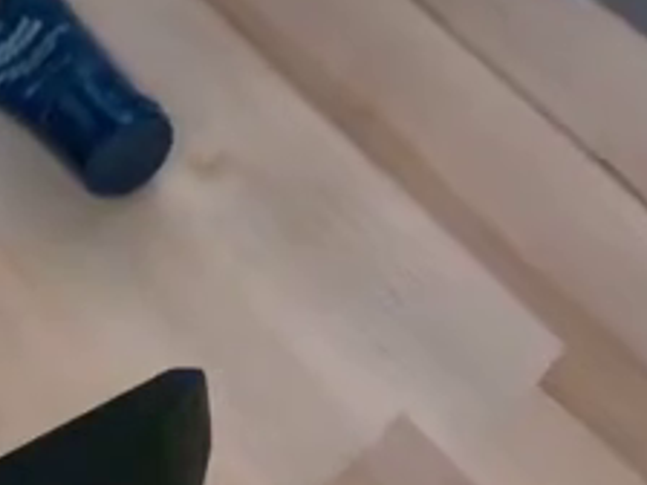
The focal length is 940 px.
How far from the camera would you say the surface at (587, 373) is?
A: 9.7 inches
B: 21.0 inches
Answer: A
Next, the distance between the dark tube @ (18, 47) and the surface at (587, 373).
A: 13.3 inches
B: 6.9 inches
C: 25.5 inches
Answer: B
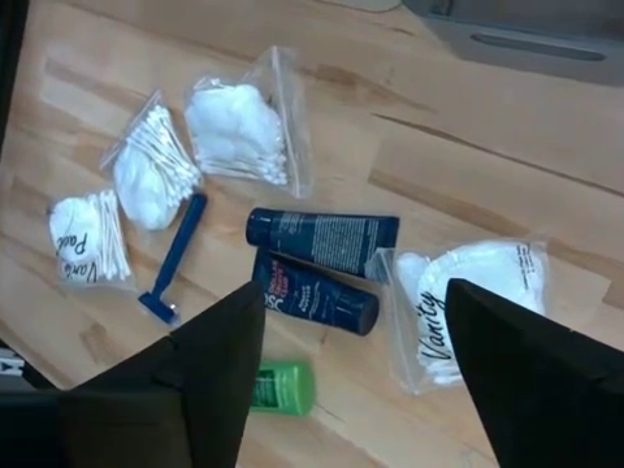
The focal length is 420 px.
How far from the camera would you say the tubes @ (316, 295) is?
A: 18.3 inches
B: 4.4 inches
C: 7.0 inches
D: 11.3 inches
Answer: D
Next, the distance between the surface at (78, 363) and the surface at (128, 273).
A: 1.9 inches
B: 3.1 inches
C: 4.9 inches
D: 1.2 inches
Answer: C
